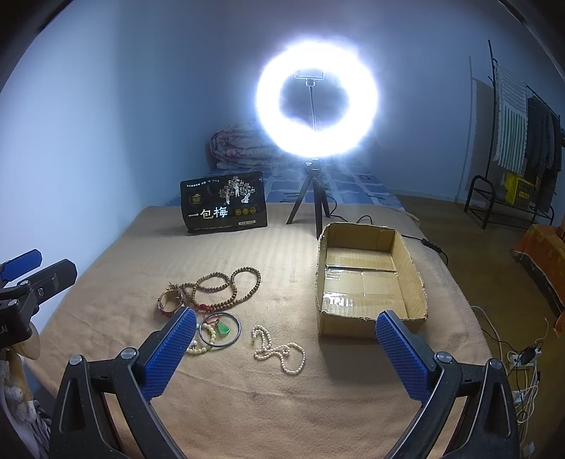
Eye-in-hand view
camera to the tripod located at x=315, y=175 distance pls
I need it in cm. ~53.1 centimetres
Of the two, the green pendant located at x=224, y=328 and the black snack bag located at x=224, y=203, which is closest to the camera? the green pendant
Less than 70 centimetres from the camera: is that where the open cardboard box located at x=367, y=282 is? yes
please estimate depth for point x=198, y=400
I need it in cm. ~22.4 centimetres
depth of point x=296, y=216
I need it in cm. ~66.6 centimetres
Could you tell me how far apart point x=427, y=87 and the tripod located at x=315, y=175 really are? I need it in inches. ~70.0 inches
